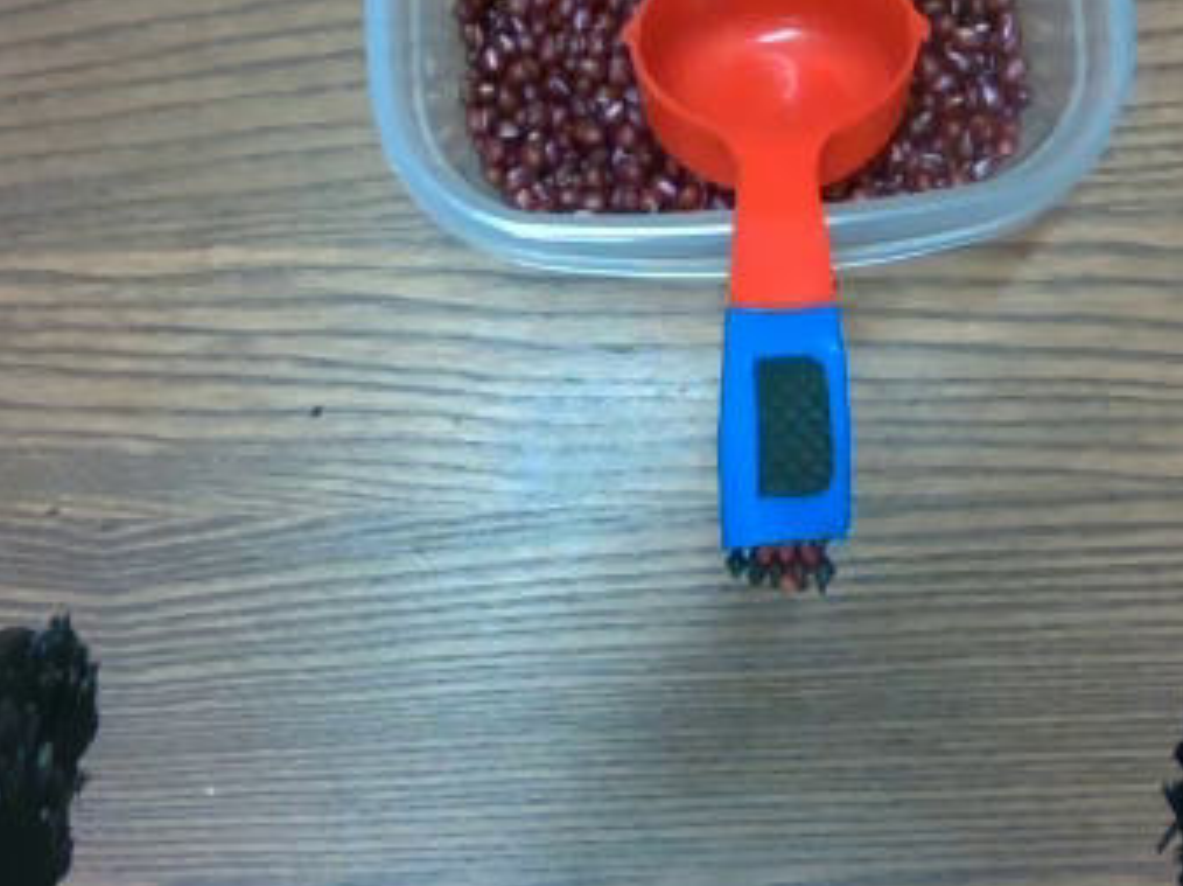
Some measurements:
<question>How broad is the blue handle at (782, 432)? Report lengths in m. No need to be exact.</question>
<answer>0.02</answer>
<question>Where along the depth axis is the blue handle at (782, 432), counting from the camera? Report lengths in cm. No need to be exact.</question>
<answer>20</answer>
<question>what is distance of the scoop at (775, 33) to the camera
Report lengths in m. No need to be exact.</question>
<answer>0.28</answer>
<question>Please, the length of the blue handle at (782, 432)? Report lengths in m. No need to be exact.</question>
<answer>0.04</answer>
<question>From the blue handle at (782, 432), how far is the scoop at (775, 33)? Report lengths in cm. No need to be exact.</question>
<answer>12</answer>
